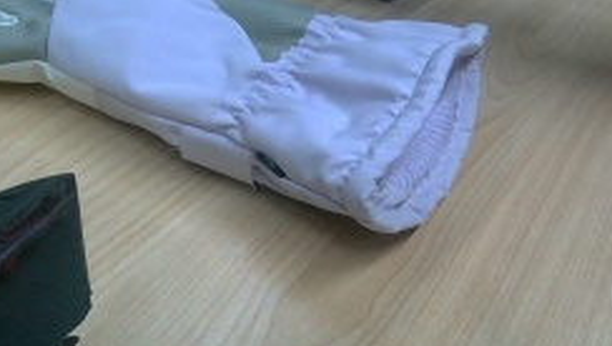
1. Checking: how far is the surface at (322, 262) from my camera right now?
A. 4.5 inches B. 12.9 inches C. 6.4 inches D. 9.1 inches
C.
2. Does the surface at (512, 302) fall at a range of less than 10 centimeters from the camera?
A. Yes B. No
B.
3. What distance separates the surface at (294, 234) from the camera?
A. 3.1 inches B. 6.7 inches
B.
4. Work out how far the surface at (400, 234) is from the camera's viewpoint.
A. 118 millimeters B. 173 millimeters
B.
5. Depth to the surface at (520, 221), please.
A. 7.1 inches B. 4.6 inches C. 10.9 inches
A.
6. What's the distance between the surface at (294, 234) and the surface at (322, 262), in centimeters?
1.4 centimeters
